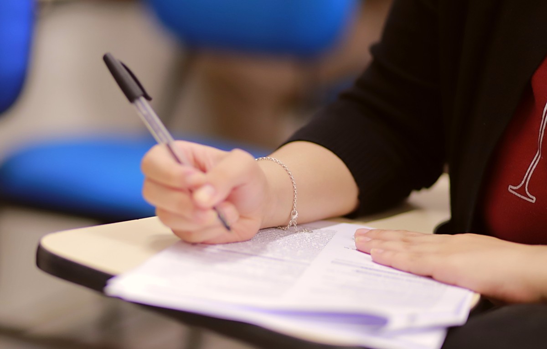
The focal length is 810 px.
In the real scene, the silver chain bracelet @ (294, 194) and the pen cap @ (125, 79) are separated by 14.8 cm, point to point.
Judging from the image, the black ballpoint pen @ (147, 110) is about 13.6 cm long.
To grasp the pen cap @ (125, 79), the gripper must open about 1.2 cm.
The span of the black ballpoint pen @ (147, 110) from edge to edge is 0.8 cm.
